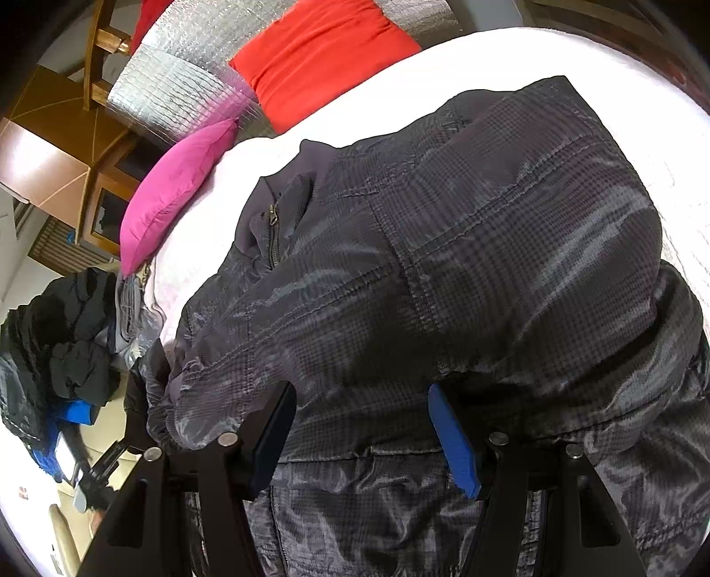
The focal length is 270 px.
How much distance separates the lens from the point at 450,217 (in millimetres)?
136

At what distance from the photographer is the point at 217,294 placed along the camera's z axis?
0.289 metres

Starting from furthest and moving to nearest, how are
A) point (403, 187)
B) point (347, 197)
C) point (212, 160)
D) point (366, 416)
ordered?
point (212, 160) > point (347, 197) > point (403, 187) > point (366, 416)

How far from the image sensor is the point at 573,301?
84 millimetres

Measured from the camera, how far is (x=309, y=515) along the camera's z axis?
0.123 metres

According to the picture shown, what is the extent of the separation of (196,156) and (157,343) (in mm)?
370

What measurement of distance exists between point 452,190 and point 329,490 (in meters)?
0.180

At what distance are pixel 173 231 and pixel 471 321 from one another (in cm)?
62.3

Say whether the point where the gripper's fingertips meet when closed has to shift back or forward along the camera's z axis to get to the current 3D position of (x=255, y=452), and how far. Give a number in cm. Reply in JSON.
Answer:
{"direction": "back", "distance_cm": 5.8}

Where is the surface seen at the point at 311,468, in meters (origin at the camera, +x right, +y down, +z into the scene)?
(-0.028, 0.089, 0.136)

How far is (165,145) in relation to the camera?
0.631 m

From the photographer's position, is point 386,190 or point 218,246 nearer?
point 386,190

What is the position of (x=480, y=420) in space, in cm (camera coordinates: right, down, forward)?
(4.1, 3.7, 8.1)

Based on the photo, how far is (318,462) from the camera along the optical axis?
135 millimetres

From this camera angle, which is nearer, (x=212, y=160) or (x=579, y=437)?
(x=579, y=437)

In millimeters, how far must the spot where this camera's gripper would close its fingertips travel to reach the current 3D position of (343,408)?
18

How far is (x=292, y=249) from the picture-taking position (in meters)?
0.216

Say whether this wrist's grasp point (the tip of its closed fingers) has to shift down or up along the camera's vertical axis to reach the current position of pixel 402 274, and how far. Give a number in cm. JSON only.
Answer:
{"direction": "up", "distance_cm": 5.6}

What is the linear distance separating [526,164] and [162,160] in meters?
0.716

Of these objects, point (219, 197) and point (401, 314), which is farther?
point (219, 197)

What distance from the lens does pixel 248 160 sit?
42.3 centimetres

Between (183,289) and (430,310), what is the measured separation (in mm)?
613

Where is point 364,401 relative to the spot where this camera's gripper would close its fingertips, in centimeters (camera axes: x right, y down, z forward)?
(0.1, 0.8, 0.1)

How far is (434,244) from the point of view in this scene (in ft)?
0.449

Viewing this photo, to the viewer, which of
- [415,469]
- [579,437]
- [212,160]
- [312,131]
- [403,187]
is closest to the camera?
[579,437]

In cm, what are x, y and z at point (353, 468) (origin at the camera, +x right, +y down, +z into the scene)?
(-0.4, 7.9, 12.3)
